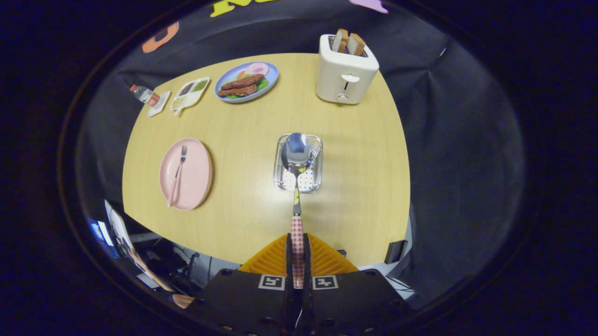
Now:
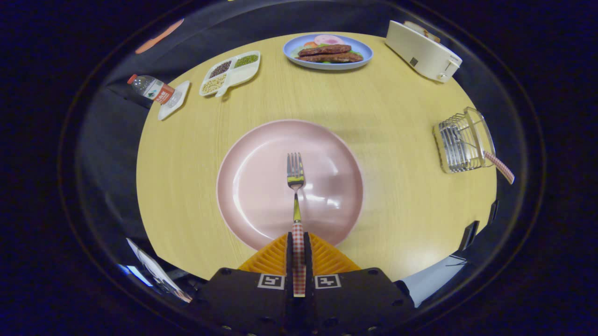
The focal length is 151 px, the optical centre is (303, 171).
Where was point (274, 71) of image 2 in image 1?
[207, 100]
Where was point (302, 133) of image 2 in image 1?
[196, 146]
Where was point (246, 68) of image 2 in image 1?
[196, 94]
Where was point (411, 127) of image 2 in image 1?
[263, 147]
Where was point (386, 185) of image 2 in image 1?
[226, 183]
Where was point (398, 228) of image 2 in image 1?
[229, 213]
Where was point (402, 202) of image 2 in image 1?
[234, 196]
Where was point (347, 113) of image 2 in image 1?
[223, 135]
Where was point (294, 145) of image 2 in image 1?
[192, 152]
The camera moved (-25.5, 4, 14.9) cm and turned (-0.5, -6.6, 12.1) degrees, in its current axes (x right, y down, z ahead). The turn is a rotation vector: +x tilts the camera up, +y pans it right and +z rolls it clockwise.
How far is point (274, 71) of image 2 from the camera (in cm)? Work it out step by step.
Match in image 1: (207, 100)
Lens distortion: too large to triangulate
Depth by eye ≈ 24.5 cm
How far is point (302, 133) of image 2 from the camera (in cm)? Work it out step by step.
Match in image 1: (196, 146)
Lens distortion: too large to triangulate
Depth by eye ≈ 20.3 cm
